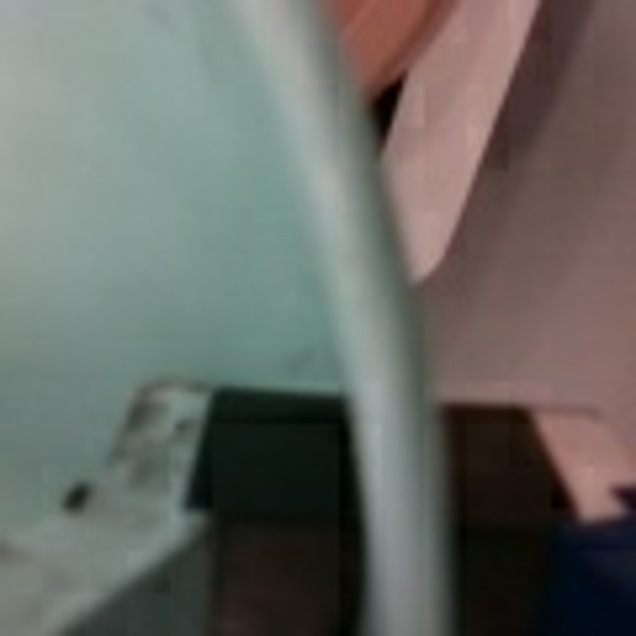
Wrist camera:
Prompt: Quick one: depth of the surface at (484, 357)?
[A] 0.132 meters
[B] 0.528 meters
[C] 0.333 meters
[D] 0.210 meters
Response: [D] 0.210 meters

Prompt: How far apart, point to point, are the surface at (474, 182) and the surface at (490, 103)?
[A] 0.041 meters
[B] 0.018 meters
[C] 0.027 meters
Response: [A] 0.041 meters

Prompt: Quick one: depth of the surface at (601, 405)?
[A] 0.204 meters
[B] 0.390 meters
[C] 0.745 meters
[D] 0.107 meters
Response: [A] 0.204 meters

Prompt: Depth estimate for the surface at (490, 103), please.
[A] 0.384 meters
[B] 0.605 meters
[C] 0.155 meters
[D] 0.244 meters
Response: [C] 0.155 meters

Prompt: which one closer to camera, the surface at (458, 209) or the surface at (474, 182)?
[A] the surface at (458, 209)
[B] the surface at (474, 182)
Response: [A] the surface at (458, 209)

Prompt: The surface at (469, 325) is how far from the camera?
[A] 0.208 meters
[B] 0.367 meters
[C] 0.650 meters
Response: [A] 0.208 meters

